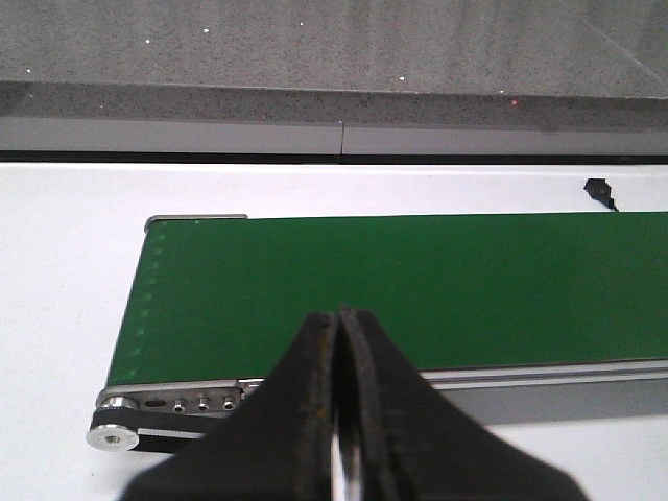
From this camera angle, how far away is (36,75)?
52.5 centimetres

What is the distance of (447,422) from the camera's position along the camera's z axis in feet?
0.24

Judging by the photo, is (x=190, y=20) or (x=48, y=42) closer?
(x=48, y=42)

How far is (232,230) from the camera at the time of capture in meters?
0.41

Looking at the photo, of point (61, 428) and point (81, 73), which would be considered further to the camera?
point (81, 73)

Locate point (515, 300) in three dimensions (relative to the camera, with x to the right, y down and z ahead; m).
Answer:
(0.130, 0.052, 0.370)

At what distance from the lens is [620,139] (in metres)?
0.63

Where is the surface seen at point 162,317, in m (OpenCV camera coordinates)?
(-0.114, 0.060, 0.339)

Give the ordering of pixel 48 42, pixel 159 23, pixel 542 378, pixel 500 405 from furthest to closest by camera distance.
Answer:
pixel 159 23
pixel 48 42
pixel 500 405
pixel 542 378

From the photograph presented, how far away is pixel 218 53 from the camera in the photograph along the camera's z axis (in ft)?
1.95

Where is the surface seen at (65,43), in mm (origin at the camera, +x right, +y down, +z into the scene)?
(-308, -210, 590)

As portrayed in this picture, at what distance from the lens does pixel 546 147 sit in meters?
0.63

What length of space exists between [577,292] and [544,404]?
8.7 cm

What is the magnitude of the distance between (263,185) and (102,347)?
242 millimetres

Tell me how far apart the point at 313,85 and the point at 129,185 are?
22.5 centimetres

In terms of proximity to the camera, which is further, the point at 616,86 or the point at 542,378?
the point at 616,86

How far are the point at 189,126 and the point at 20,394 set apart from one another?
311 mm

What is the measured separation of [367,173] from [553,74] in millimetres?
250

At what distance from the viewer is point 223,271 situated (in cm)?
37.5

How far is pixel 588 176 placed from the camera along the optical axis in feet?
2.05

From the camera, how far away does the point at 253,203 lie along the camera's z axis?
0.55 meters

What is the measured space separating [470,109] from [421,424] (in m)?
0.55

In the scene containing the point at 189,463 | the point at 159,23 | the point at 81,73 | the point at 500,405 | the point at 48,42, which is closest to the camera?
the point at 189,463
